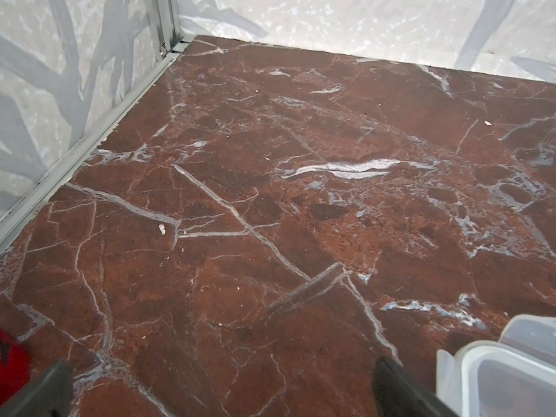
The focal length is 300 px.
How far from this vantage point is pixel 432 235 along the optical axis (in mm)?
229

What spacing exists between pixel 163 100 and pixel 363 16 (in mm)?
263

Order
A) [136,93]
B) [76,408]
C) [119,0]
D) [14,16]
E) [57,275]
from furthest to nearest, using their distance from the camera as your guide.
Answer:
[119,0], [136,93], [14,16], [57,275], [76,408]

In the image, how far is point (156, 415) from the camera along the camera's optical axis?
0.459 ft

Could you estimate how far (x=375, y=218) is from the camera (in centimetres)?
23.3

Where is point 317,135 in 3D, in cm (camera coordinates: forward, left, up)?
(28.5, -3.3, 6.3)

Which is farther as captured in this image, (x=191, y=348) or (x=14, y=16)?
(x=14, y=16)

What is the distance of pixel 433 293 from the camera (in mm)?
201

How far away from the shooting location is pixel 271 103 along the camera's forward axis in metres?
0.31

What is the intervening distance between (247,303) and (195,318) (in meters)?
0.03

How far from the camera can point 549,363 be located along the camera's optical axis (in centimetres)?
18.0

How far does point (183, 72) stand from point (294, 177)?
194mm

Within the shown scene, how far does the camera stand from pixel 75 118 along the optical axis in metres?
0.31

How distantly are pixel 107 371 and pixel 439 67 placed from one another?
42.2 cm

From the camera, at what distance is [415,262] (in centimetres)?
21.3

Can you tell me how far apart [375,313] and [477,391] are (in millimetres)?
54

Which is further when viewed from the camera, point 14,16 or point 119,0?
point 119,0

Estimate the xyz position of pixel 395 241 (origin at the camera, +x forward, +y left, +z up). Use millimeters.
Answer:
(221, -77, -21)

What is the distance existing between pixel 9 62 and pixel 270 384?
0.32 meters

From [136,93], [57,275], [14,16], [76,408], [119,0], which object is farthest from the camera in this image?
[119,0]

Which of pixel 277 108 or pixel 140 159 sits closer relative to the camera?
pixel 140 159

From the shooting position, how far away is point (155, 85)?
313mm

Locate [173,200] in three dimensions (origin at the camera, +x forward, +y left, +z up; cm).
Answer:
(22.1, 8.2, 0.6)
